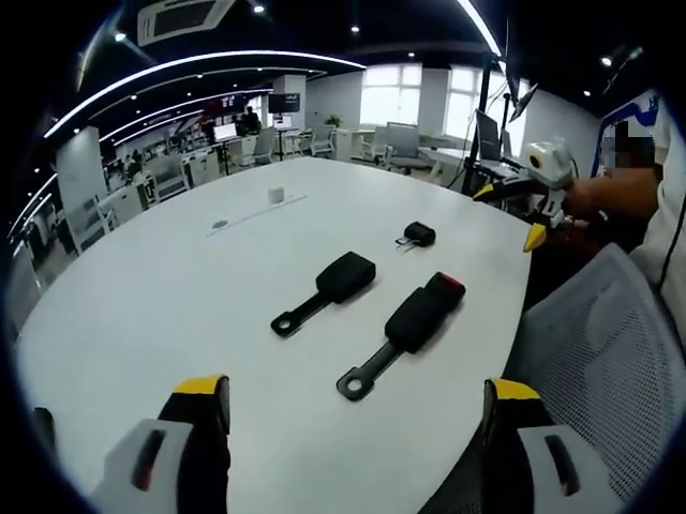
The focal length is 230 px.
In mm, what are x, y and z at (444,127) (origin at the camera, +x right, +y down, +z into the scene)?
(1812, -2879, 3615)

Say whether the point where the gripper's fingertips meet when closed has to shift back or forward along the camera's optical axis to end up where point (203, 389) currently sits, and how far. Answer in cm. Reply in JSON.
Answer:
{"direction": "back", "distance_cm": 4.2}

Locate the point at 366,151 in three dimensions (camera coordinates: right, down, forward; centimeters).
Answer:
(23.8, -232.4, 394.7)

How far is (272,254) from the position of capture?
369 mm

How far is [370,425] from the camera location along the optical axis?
0.563ft

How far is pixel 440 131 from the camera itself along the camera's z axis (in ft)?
12.100

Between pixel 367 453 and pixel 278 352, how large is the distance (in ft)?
0.459

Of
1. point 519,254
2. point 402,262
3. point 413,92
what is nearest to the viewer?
point 402,262

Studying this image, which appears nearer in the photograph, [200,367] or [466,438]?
[466,438]

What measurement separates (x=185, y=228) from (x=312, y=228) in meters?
0.331

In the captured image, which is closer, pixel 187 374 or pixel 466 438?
pixel 466 438

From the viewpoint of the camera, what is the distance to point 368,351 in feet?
0.780

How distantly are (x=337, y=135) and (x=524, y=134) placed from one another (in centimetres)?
352.1

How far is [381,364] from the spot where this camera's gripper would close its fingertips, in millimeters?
115

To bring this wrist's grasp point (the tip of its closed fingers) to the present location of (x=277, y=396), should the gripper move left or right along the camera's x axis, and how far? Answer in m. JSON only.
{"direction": "left", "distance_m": 0.078}

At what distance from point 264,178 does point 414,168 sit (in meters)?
2.602

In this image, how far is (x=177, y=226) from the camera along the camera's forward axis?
45.2cm

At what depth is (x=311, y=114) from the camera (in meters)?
5.113

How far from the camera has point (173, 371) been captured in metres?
0.180

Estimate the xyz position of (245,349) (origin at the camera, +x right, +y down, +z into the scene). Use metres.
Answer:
(-0.121, 0.088, 0.224)

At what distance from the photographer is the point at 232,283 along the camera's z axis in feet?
1.000

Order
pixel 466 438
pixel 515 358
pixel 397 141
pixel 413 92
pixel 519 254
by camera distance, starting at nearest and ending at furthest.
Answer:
pixel 466 438 → pixel 515 358 → pixel 519 254 → pixel 397 141 → pixel 413 92

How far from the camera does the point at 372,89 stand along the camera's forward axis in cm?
398.6

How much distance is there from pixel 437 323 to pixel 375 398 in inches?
4.37

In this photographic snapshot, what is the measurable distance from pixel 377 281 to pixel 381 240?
11.8 centimetres

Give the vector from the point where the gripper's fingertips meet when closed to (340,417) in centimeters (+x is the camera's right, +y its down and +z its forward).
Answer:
(-1.6, 7.5, 6.1)

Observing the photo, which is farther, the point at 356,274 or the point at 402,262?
the point at 402,262
